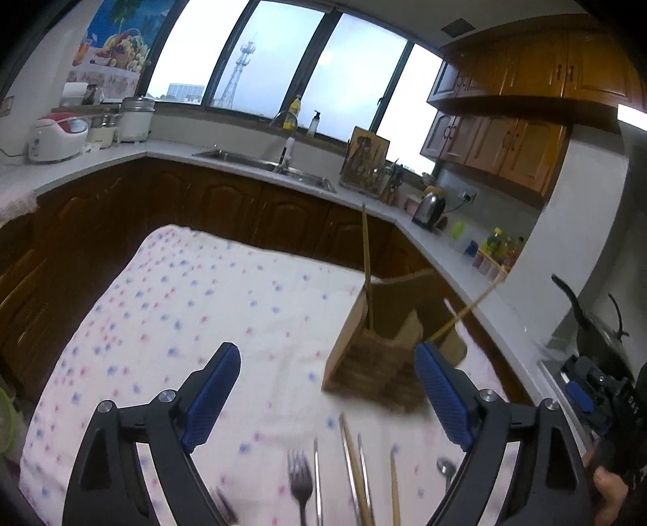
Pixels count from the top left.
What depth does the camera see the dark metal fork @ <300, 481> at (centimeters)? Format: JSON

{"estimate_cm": 18.6}

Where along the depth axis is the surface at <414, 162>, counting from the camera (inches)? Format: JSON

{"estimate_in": 80.0}

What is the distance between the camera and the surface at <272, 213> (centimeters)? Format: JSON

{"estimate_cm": 127.3}

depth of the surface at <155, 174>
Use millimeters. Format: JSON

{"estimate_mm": 1069}

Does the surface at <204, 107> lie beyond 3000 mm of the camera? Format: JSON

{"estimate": false}

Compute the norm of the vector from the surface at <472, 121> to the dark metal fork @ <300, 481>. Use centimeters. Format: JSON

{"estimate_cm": 195.5}

